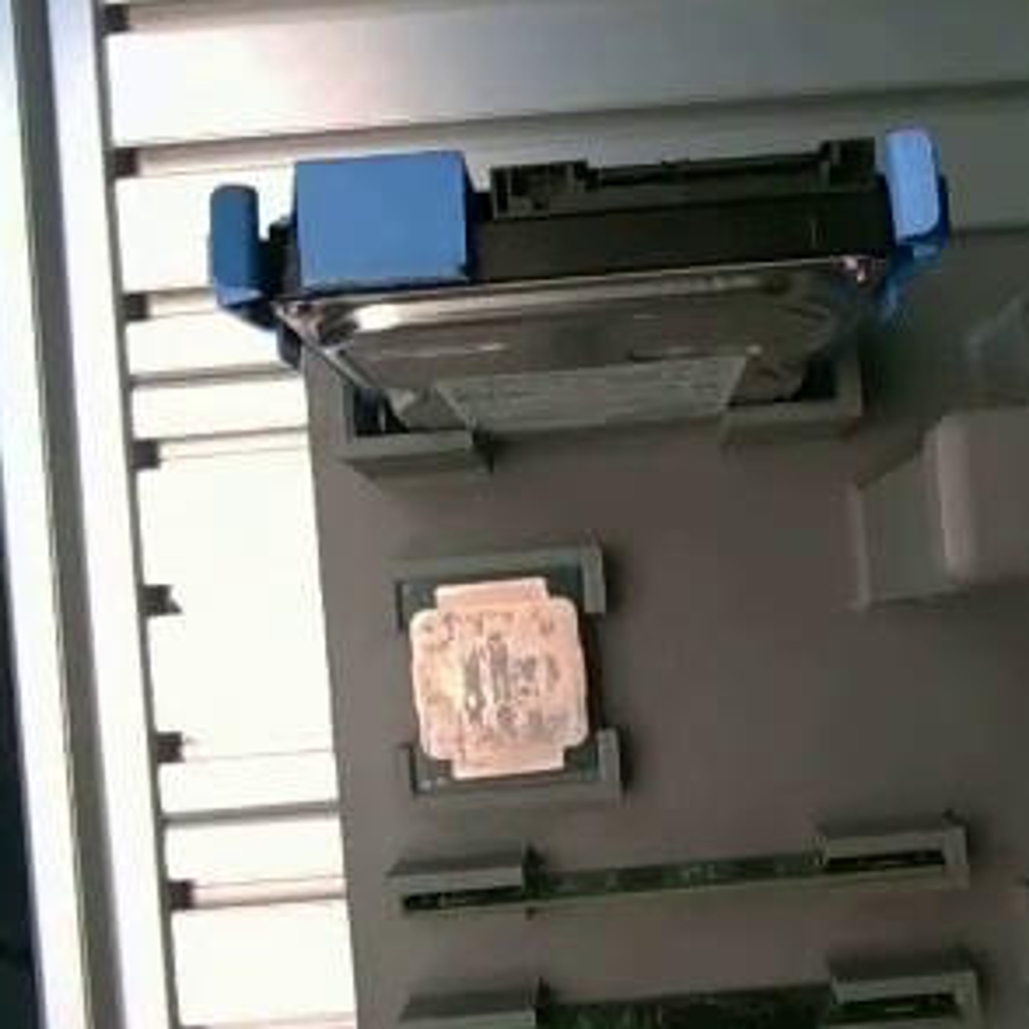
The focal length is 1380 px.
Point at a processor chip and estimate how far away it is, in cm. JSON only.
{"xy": [502, 708], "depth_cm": 35.0}
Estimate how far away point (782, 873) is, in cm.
35.3
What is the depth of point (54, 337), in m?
0.375
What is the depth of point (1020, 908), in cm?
36.1
